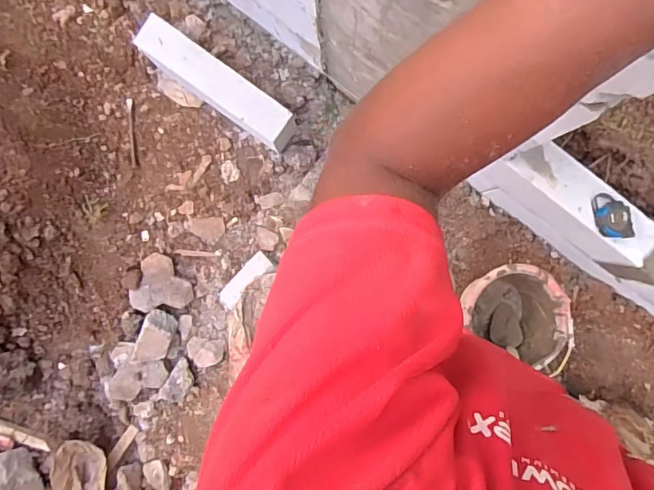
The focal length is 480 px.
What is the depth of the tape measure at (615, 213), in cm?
104.6
